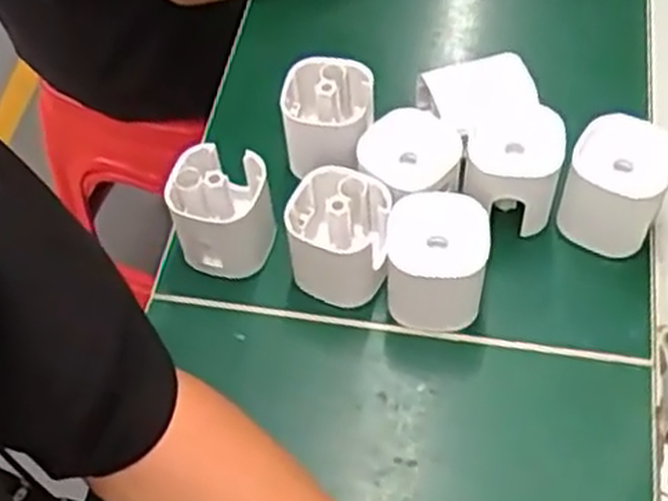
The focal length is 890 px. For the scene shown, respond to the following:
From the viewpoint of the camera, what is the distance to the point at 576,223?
54.9cm

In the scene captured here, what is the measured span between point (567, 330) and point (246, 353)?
0.621 feet

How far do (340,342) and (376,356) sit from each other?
0.023m

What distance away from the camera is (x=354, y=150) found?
1.771ft

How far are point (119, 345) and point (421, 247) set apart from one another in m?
0.185

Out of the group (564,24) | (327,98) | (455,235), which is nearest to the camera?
(455,235)

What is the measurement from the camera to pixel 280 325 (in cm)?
54.3

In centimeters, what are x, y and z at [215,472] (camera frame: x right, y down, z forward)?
(-5.5, 10.3, 41.4)

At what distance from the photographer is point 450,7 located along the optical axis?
2.245 feet

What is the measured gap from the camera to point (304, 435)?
501 millimetres

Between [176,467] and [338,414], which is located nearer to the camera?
[176,467]

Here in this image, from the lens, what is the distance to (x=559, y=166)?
1.703 ft

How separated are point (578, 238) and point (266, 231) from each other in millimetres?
193

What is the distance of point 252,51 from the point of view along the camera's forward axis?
69.4cm

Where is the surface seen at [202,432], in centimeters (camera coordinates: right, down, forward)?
(-6.4, 8.8, 43.1)

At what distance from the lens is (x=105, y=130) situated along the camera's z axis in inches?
40.83

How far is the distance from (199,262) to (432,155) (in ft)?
0.512

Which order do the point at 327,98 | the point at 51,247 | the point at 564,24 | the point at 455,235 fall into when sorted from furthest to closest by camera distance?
the point at 564,24
the point at 327,98
the point at 455,235
the point at 51,247

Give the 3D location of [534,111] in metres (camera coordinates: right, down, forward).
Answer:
(0.120, -0.083, 0.538)

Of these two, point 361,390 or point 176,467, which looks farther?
point 361,390

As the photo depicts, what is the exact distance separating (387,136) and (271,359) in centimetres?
15.1

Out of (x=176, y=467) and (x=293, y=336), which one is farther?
(x=293, y=336)

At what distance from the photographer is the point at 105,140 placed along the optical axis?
1.053 m
